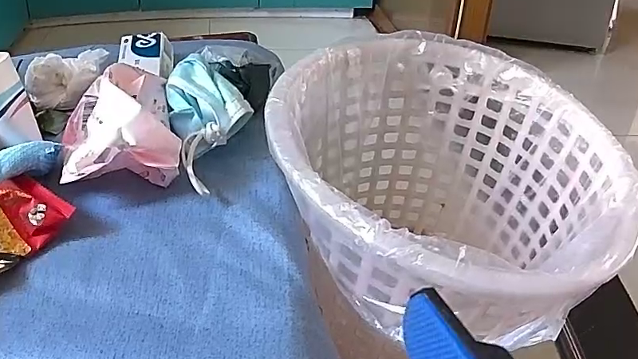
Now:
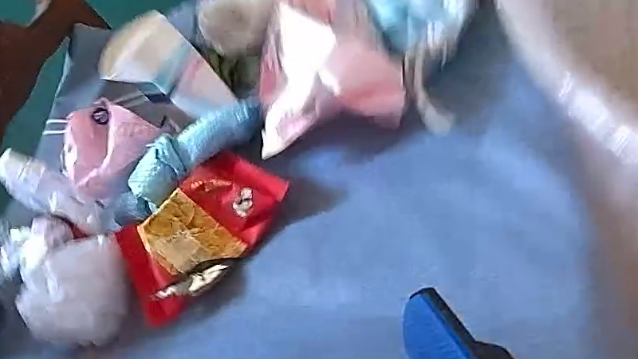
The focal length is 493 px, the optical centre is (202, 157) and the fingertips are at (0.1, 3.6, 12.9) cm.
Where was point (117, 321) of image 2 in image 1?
out of view
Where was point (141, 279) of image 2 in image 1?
out of view
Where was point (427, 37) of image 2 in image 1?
[205, 128]
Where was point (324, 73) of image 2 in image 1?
[125, 132]
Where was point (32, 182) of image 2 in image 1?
out of view
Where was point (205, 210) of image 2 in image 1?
[5, 214]
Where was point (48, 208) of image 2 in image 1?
out of view
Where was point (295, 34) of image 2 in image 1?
[106, 100]
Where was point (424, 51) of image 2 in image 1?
[200, 138]
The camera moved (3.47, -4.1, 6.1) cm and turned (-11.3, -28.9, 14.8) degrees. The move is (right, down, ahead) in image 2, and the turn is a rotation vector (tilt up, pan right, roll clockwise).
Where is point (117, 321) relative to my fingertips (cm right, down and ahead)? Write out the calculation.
In image 1: out of view, so can't triangulate
Estimated depth ~ 24.9 cm
Right of the camera ~ -4.5 cm
Down from the camera ~ 8.8 cm
Offset = (right, down, depth) - fingertips = (-4.5, 8.8, 24.9) - (0.1, 3.6, 12.9) = (-4.6, 5.2, 12.0) cm
If I closed now, would that point be between the fingertips? no
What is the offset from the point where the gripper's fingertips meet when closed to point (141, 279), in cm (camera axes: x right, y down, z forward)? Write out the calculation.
In image 1: out of view, so can't triangulate
Estimated depth ~ 24.6 cm
Right of the camera ~ -3.1 cm
Down from the camera ~ 6.3 cm
Offset = (right, down, depth) - fingertips = (-3.1, 6.3, 24.6) - (0.1, 3.6, 12.9) = (-3.2, 2.7, 11.7) cm
If I closed now, would that point be between the fingertips? no
